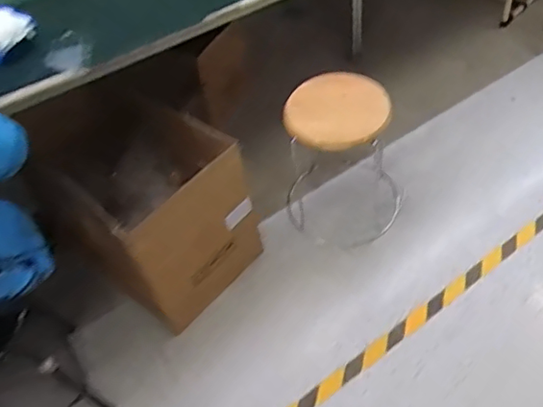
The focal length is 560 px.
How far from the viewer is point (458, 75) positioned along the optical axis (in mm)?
2201

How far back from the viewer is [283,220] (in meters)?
1.93

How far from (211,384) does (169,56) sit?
94.2 centimetres

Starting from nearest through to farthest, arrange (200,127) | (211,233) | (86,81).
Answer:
1. (86,81)
2. (211,233)
3. (200,127)

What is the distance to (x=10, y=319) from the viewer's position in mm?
1294

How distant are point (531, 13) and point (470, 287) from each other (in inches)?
57.97

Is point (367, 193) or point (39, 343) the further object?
point (367, 193)

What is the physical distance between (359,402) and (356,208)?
2.092ft

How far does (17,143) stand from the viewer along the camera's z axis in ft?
4.07

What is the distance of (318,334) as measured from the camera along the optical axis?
1737 millimetres

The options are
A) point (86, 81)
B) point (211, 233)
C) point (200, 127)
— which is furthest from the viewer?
point (200, 127)

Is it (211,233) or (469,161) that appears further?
(469,161)

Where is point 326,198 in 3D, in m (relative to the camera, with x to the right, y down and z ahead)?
(0.194, -0.020, 1.938)

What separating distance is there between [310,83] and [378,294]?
68.7 centimetres

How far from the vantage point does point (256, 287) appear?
180.0 cm

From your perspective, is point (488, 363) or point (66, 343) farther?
point (66, 343)

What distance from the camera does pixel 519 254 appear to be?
171.1cm

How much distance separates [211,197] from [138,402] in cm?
62.2

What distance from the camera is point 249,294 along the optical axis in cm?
177.8

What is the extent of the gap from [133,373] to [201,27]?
98.9 cm

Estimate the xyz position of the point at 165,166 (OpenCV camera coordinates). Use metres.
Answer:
(-0.326, -0.121, 1.830)

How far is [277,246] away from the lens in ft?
6.13

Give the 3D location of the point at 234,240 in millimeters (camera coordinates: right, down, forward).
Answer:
(-103, 105, 1694)
